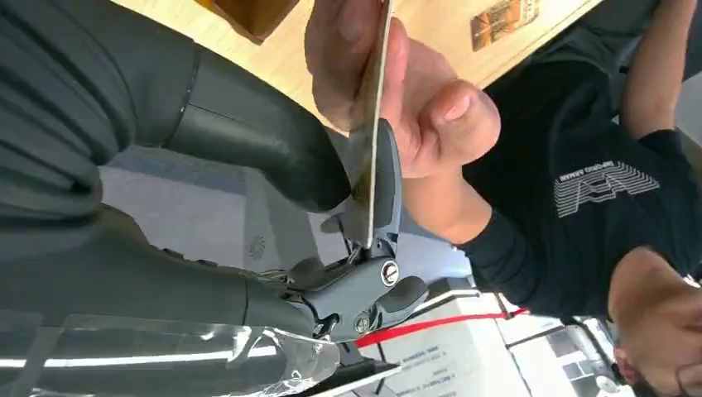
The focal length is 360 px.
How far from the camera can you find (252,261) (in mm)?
1367

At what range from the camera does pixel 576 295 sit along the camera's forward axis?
2.054 feet

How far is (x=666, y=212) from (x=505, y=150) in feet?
0.981

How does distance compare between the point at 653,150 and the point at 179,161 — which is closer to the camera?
the point at 653,150

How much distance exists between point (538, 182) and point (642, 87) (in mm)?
376

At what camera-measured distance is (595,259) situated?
2.047ft

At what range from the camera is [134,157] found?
4.800 ft

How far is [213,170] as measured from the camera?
168.7cm

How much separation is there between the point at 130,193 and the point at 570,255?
1.748 meters

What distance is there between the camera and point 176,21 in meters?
0.315

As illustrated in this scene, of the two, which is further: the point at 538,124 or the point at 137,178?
the point at 137,178

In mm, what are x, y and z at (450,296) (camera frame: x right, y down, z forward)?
(1512, 1455, 5448)

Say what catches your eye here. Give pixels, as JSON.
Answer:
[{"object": "thin edge-on card", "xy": [371, 123]}]

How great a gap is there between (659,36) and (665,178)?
0.351 metres

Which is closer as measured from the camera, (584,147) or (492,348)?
(584,147)

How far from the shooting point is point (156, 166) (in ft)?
5.080

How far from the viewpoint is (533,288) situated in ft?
2.115

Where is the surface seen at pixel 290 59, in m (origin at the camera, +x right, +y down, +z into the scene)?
(-0.066, -0.152, 0.384)
